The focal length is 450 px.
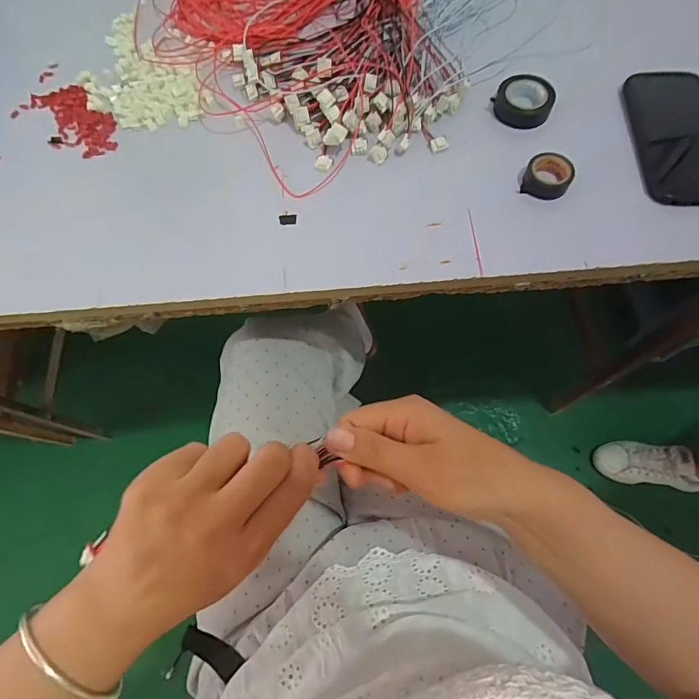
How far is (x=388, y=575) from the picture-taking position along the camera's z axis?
0.43m

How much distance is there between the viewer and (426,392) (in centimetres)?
131.3

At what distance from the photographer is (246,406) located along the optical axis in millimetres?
510

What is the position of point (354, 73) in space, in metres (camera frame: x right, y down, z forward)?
(0.005, -0.293, 0.473)

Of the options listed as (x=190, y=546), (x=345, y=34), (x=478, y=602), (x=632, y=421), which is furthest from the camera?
(x=632, y=421)

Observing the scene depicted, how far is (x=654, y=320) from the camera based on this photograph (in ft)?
4.15

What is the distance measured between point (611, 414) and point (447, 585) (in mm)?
937

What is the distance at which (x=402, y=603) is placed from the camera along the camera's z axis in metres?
0.39

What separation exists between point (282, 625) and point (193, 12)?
28.08 inches

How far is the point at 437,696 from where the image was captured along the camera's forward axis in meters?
0.23

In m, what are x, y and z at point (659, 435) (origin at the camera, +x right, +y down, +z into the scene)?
(0.770, 0.214, 1.105)

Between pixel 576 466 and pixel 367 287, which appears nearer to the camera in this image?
pixel 367 287

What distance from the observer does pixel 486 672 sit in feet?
0.79

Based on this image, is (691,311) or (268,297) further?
(691,311)

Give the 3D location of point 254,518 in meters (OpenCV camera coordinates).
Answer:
(-0.048, 0.085, 0.224)

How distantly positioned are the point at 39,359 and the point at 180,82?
0.85 m

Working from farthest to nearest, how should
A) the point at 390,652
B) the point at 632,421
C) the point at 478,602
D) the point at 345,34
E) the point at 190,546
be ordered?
the point at 632,421 > the point at 345,34 > the point at 478,602 > the point at 390,652 > the point at 190,546

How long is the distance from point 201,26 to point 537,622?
0.76 meters

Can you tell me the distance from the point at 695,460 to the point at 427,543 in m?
0.91

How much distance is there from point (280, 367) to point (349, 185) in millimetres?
241

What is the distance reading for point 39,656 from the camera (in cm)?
22.4

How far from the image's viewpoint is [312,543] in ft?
1.60

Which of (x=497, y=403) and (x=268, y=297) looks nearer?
(x=268, y=297)
